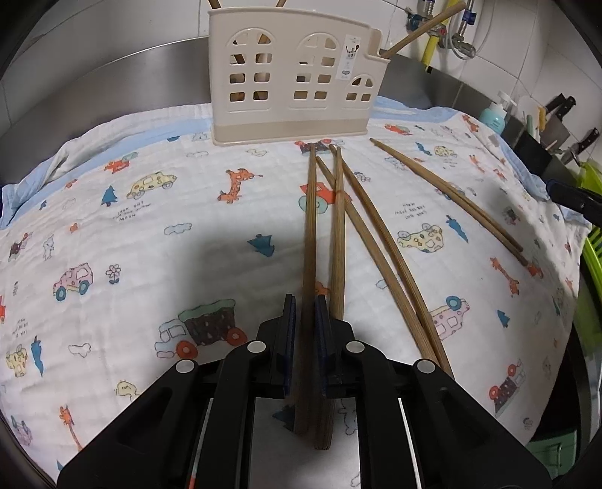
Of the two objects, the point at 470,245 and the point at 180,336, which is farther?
the point at 470,245

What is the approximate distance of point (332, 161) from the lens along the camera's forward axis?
0.708ft

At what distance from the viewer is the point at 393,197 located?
0.197m

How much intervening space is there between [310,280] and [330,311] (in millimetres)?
23

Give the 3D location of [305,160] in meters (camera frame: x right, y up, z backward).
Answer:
(0.002, 0.080, -0.212)

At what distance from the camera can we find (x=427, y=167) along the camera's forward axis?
246mm

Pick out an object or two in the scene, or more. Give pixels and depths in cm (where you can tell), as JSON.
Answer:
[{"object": "printed cloth", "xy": [113, 226], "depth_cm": 13.9}, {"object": "cream utensil holder", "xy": [290, 75], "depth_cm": 17.3}, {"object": "knife rack", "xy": [532, 148]}]

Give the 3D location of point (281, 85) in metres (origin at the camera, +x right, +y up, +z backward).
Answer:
(-0.021, 0.148, -0.180)

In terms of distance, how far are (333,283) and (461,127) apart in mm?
520

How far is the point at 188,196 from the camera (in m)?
0.167

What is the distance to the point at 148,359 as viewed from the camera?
0.094 meters

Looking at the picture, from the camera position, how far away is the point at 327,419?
92 mm

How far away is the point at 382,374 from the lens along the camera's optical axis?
0.063 metres

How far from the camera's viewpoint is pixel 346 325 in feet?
0.310

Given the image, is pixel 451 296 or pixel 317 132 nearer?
pixel 451 296

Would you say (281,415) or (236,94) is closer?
(281,415)

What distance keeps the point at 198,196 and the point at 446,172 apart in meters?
0.287

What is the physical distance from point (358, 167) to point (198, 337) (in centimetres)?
20.0
